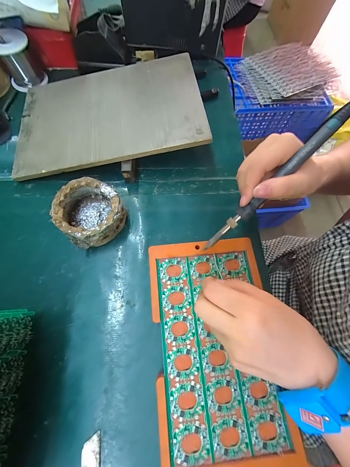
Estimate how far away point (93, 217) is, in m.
0.236
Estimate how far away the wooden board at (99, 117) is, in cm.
30.3
